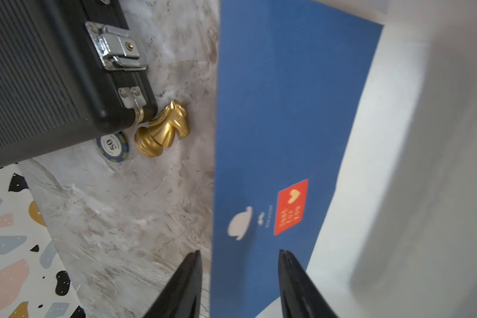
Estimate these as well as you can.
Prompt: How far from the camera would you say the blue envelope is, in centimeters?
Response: Approx. 8.2 cm.

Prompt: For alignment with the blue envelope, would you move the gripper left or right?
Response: Right.

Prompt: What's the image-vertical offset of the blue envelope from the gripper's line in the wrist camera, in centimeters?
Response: 8.7 cm up.

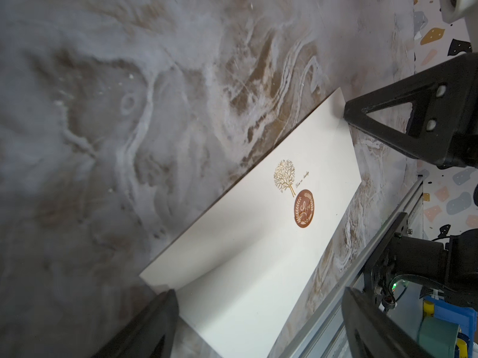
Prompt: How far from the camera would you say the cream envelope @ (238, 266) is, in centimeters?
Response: Approx. 12.4 cm.

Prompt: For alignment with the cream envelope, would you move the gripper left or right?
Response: Left.

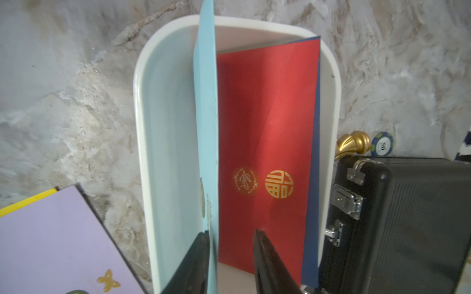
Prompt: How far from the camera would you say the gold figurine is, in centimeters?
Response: Approx. 21.5 cm.

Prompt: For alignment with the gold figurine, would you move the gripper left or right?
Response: Right.

